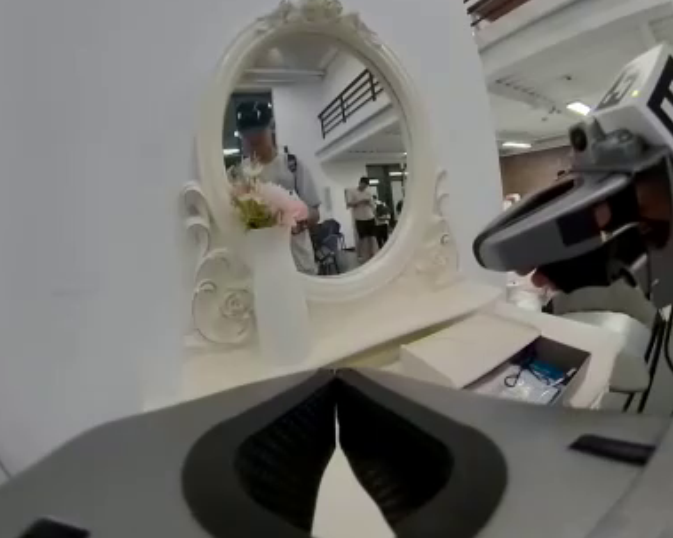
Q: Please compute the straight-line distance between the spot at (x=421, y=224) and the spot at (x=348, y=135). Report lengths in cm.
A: about 28.1 cm
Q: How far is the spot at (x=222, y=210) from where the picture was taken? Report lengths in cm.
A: about 44.9 cm
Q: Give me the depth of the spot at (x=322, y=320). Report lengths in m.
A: about 0.567 m
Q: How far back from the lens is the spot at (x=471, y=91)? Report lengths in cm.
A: about 70.9 cm
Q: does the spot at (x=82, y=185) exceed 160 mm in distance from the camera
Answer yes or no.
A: yes
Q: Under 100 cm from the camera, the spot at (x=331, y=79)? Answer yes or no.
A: yes
